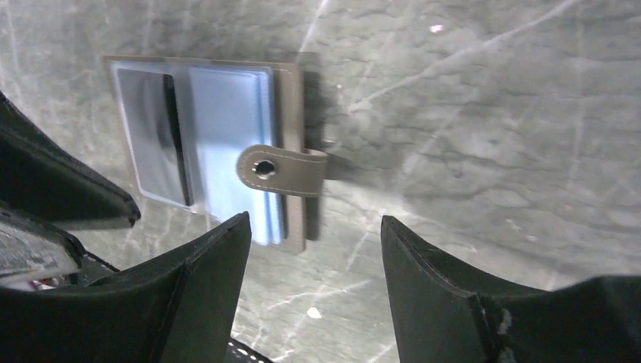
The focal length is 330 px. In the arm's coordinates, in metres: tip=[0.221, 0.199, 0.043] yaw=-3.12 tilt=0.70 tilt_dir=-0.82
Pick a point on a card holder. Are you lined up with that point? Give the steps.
Card holder: at (277, 169)
Where the gripper would land if it went straight down: (345, 195)
Gap right in the image ≈ -0.022 m
Gap up in the image ≈ 0.019 m
Image right, in the arm's axes = (cos(yaw), sin(yaw)) = (cos(-3.12), sin(-3.12)) = (-1.000, -0.022)
Image up, in the arm's axes = (-sin(yaw), cos(yaw)) = (0.022, -1.000)
Move = gap right · image right + gap up · image up = -0.022 · (-1.000, -0.022) + 0.019 · (0.022, -1.000) = (0.022, -0.019) m
New position = tip + move = (0.221, 0.199) + (0.022, -0.019) = (0.243, 0.180) m
Distance to move = √(0.022² + (-0.019)²) = 0.029 m
Lined up (within 0.02 m)? 0.029 ≥ 0.02, so no
